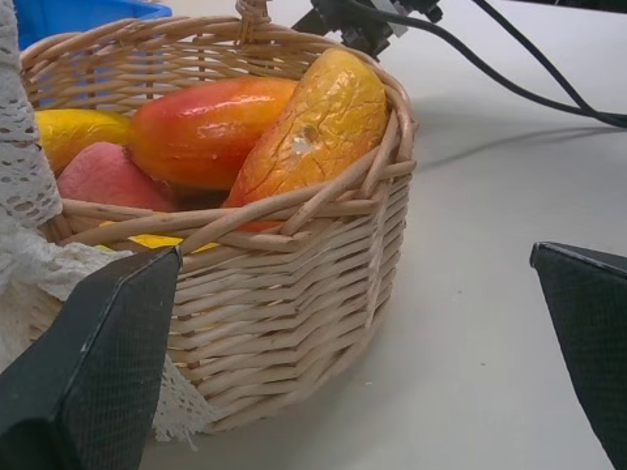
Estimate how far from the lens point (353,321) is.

approx. 20 cm

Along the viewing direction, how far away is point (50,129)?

approx. 24 cm

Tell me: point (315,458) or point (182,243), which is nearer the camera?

point (182,243)

